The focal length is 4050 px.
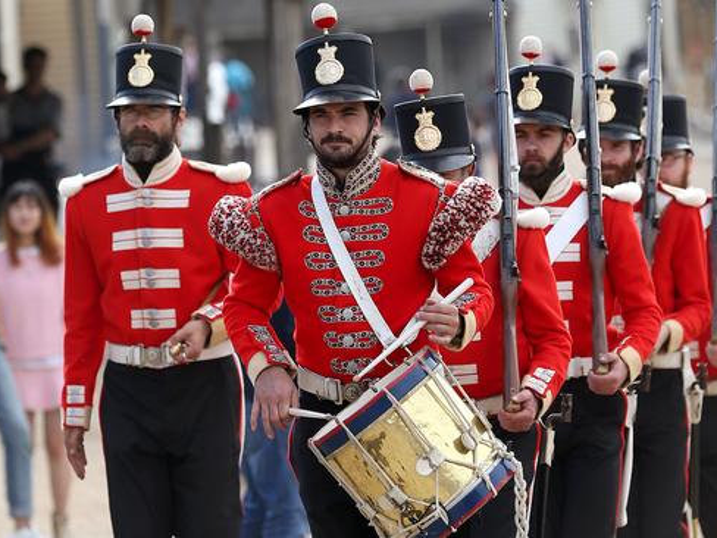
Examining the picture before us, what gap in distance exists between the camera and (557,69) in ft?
44.5

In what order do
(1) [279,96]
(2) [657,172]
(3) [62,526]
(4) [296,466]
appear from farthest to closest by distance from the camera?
1. (1) [279,96]
2. (3) [62,526]
3. (2) [657,172]
4. (4) [296,466]

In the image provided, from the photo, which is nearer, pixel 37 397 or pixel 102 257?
pixel 102 257

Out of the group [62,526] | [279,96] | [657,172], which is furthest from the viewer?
[279,96]

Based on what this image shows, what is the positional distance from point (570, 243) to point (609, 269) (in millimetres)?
173

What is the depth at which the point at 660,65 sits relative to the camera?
48.4ft

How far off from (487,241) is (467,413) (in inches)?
63.2

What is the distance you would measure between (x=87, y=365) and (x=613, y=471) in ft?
5.91

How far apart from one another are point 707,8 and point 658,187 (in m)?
52.0

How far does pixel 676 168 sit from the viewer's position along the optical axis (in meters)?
16.1

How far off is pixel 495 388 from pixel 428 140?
1.39m

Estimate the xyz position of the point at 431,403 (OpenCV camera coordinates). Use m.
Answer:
(0.19, 0.35, 10.67)

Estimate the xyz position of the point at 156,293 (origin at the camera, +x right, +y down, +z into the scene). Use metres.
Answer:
(-0.67, 0.08, 13.47)

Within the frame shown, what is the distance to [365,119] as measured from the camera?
11103 mm

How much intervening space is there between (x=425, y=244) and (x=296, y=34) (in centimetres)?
2334

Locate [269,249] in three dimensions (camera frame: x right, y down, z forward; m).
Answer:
(-0.25, -0.06, 11.38)

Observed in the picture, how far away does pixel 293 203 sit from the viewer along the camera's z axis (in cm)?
1134

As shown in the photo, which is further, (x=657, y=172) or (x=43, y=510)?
(x=43, y=510)

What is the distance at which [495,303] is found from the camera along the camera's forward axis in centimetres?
1230

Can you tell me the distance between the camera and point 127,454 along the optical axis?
13399 mm

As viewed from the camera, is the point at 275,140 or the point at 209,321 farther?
the point at 275,140

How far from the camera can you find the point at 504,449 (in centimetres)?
1096

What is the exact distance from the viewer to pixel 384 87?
201 feet
